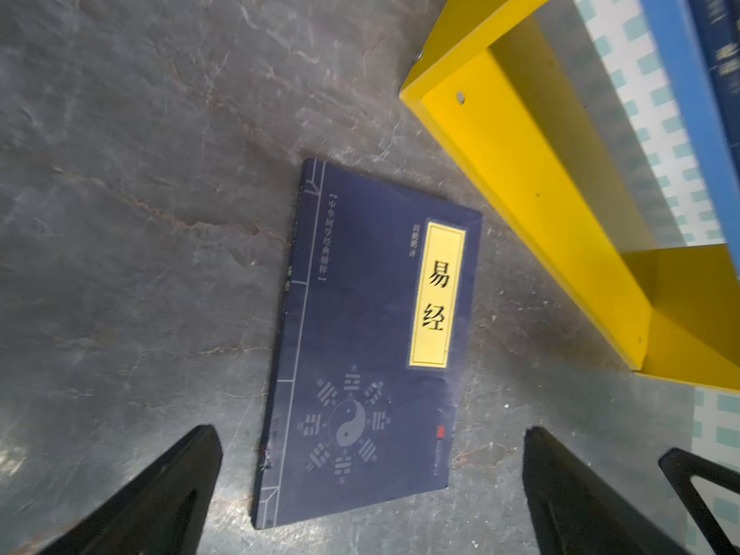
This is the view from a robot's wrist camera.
Does steering the gripper right carry it away from the yellow label at (444,239)? -> no
Assuming the fingertips can cover 300mm in a straight line, is the navy floor book at (379,286) too far for them to reach? -> no
